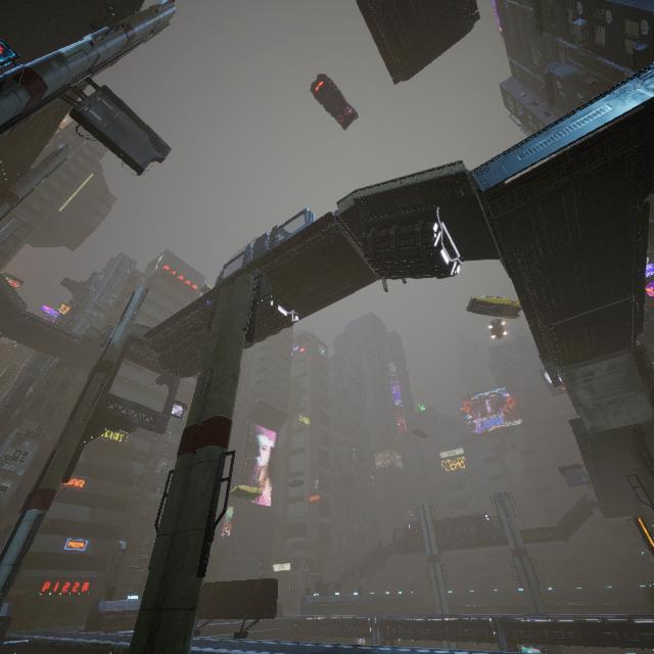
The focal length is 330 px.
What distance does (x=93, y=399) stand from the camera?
2288 cm

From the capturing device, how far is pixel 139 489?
44.3 meters

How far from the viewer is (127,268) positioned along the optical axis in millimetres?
56844

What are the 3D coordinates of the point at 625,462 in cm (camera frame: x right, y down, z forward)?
(2836, 1285, 3103)

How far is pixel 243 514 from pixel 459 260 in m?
58.1

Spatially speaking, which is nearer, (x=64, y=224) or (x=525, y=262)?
(x=525, y=262)

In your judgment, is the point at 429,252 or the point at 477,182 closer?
the point at 477,182

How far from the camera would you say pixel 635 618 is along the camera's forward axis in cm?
2681

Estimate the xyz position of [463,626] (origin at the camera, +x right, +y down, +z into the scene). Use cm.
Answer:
(1390, 3055, 3331)

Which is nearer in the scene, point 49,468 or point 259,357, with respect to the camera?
point 49,468

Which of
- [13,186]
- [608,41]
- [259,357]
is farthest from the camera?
[259,357]

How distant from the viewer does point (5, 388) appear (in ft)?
180

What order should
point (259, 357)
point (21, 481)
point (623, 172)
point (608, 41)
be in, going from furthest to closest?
point (259, 357), point (21, 481), point (608, 41), point (623, 172)

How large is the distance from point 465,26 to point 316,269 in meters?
17.9

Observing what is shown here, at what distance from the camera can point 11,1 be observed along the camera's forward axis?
62.7ft

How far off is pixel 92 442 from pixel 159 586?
41082 mm

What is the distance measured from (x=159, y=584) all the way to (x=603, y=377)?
95.0 feet

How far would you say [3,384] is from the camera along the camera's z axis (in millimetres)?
54781

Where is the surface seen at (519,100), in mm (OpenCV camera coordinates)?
(21372, -25113, 36281)

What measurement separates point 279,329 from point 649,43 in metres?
24.4

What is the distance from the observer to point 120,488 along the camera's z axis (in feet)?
137

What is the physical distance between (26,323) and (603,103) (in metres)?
50.8

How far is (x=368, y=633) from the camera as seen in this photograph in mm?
37875
